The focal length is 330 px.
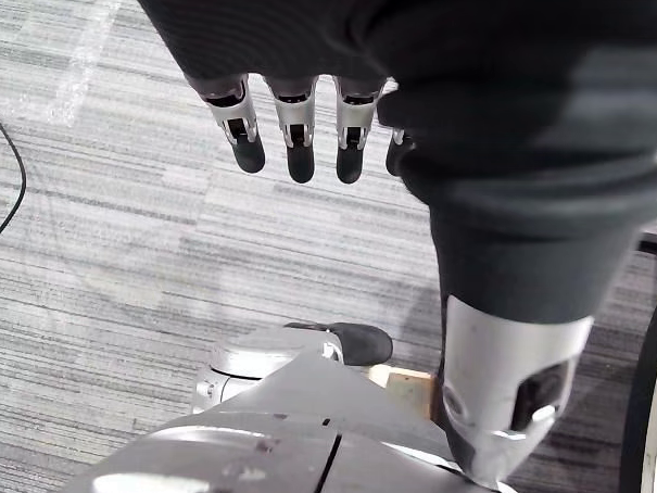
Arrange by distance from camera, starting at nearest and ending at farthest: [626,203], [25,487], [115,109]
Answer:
[626,203] → [25,487] → [115,109]

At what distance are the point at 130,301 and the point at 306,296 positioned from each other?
0.939 ft

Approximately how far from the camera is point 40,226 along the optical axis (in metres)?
0.566

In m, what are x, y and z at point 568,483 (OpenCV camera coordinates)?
(0.374, 0.370, 0.488)

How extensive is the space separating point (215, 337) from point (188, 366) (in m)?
0.059

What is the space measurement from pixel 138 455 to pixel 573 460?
649mm

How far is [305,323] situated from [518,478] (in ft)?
1.336

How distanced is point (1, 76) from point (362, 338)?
0.828 metres

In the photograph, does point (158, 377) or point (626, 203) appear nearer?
point (626, 203)

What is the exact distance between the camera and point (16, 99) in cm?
62.1

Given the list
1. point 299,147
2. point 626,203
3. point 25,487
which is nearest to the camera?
point 626,203

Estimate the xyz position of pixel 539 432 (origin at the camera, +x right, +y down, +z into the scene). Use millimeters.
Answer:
(50, 44, 75)

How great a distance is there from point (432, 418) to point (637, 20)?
559 millimetres

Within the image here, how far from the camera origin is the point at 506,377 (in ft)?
0.222

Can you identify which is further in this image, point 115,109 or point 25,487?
point 115,109

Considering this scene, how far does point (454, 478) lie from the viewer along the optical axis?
0.098 m

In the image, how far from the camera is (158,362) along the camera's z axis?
1.697 ft

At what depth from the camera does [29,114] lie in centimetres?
61.4

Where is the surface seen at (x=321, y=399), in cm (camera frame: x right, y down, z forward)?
(-0.4, 8.2, 17.4)

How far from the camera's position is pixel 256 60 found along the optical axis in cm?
8.7

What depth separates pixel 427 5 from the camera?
0.048 m

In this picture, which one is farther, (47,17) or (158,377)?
(47,17)

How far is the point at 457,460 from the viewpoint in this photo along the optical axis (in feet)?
0.302
